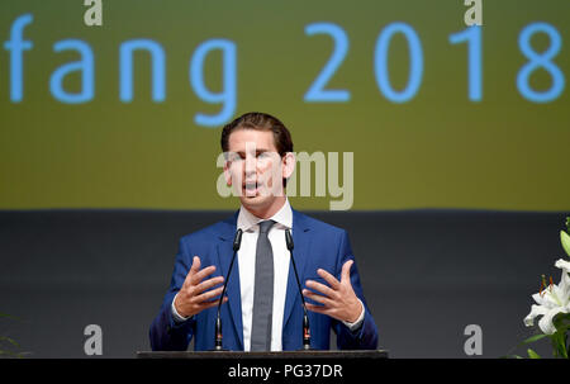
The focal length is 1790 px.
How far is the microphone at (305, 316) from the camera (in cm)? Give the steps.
Edge pixels: (288, 228), (308, 350)
Physical size parallel to the image plane ~ 32.5 cm
Apparent size = sqrt((308 - 288)**2 + (350 - 228)**2) = 124 px
Depth = focal length * physical size / apparent size = 1790 * 32.5 / 124 = 469.2 cm
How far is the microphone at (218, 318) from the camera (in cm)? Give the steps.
Edge pixels: (237, 230), (216, 350)
Physical size parallel to the image plane ~ 32.3 cm
Apparent size = sqrt((237 - 216)**2 + (350 - 230)**2) = 122 px
Depth = focal length * physical size / apparent size = 1790 * 32.3 / 122 = 473.9 cm
